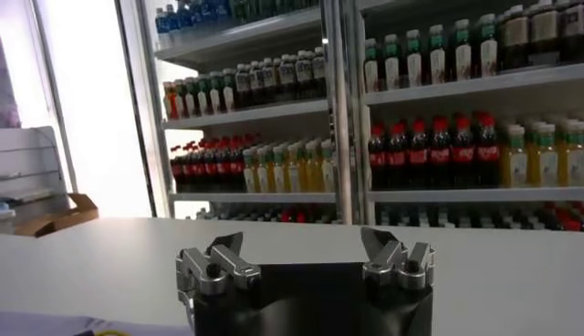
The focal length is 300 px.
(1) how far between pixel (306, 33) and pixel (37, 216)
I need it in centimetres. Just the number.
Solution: 295.6
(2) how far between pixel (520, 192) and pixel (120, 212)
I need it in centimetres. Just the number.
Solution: 282.9
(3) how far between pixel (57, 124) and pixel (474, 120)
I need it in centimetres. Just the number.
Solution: 329.6
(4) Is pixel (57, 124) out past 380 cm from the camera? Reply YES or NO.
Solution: NO
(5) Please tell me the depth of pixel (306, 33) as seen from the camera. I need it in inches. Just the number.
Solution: 50.8
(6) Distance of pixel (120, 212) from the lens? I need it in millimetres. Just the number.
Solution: 2644
